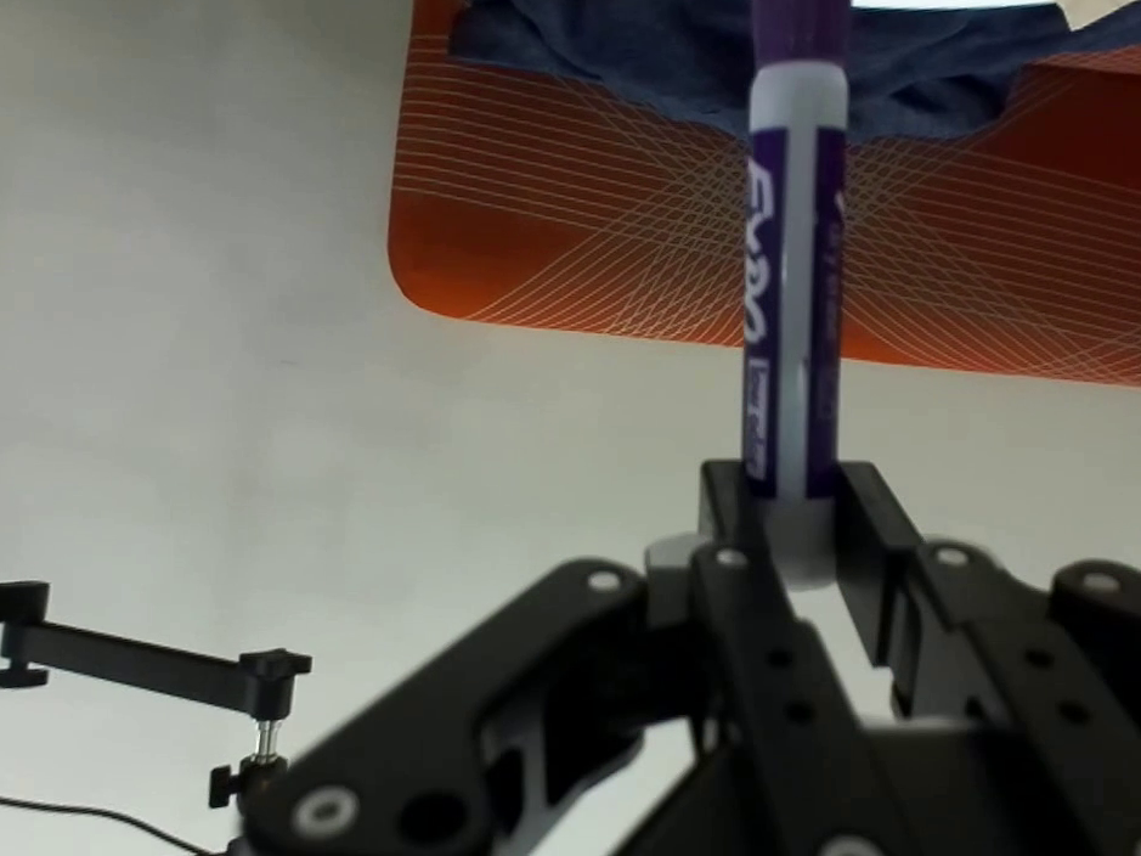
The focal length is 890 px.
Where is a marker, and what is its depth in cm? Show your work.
Position in the image: (797, 110)
Edges: (745, 281), (839, 284)
Apparent span = sqrt((839 - 745)**2 + (284 - 281)**2) = 94 px
True span ~ 1.7 cm
Depth = focal length * true span / apparent span = 890 * 1.7 / 94 = 16.1 cm
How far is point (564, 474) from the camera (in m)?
1.18
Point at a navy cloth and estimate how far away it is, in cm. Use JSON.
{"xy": [647, 37], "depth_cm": 85.3}
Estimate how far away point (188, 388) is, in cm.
113.5
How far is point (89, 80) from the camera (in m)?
1.08
